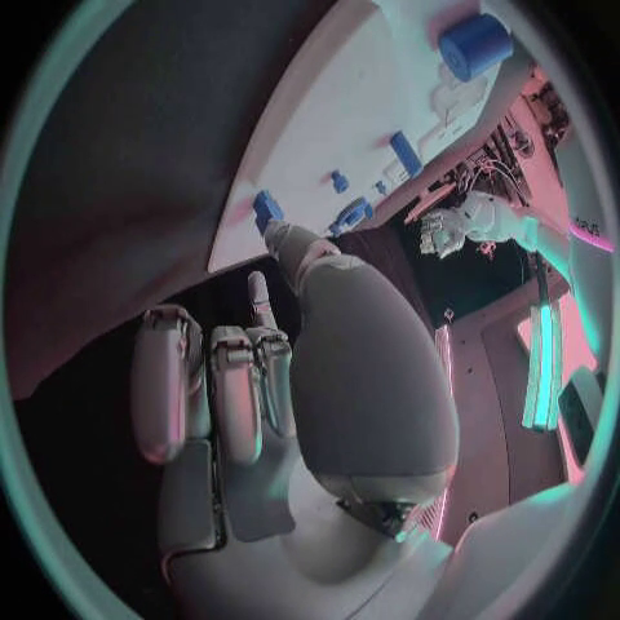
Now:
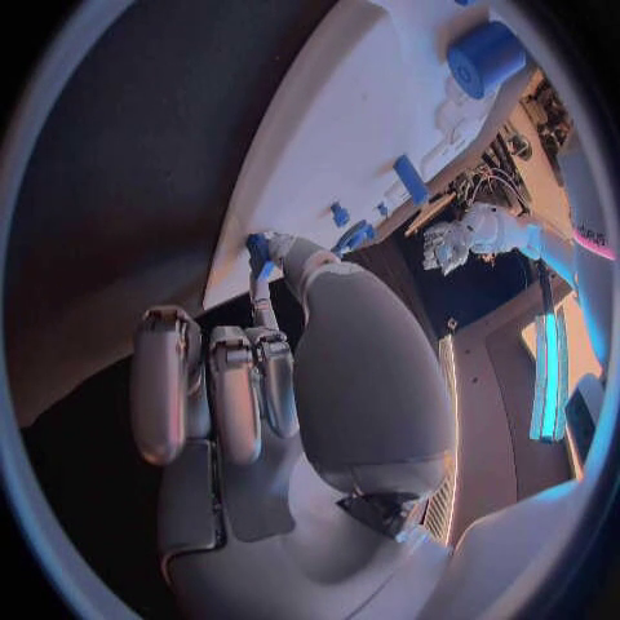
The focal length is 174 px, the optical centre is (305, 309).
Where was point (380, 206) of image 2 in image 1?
[378, 184]
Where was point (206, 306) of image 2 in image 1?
[209, 271]
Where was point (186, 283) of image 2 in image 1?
[193, 244]
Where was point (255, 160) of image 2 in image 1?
[265, 124]
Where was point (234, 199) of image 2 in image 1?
[244, 160]
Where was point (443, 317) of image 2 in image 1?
[440, 306]
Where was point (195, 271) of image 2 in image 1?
[202, 232]
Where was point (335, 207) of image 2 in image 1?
[335, 174]
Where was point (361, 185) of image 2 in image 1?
[359, 157]
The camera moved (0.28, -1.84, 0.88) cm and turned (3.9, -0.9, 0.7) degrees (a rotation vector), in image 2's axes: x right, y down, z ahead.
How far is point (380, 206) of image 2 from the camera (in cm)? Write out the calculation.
In image 1: (378, 184)
Lens distortion: too large to triangulate
Depth by eye: about 24.9 cm
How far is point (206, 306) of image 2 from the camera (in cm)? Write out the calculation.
In image 1: (209, 271)
Lens distortion: too large to triangulate
Depth by eye: about 17.1 cm
